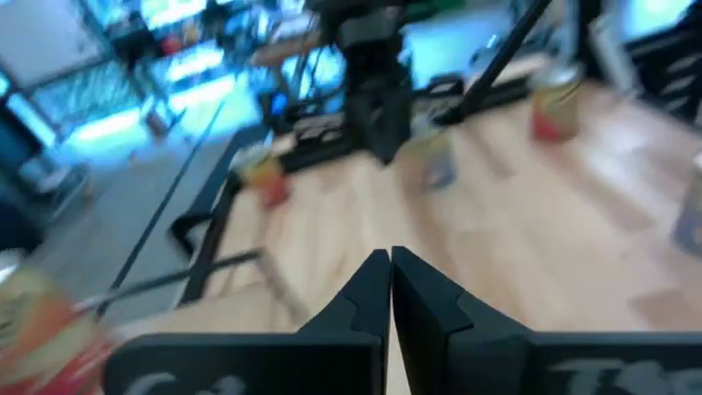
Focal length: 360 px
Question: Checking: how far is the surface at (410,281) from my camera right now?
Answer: Approx. 8.1 cm.

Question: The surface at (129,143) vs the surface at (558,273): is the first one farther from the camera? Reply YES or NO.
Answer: YES.

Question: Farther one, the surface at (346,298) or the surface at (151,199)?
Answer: The surface at (151,199).

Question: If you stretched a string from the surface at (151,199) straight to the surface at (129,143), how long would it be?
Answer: Approx. 158.3 cm.

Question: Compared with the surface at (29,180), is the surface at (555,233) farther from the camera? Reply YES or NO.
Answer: NO.

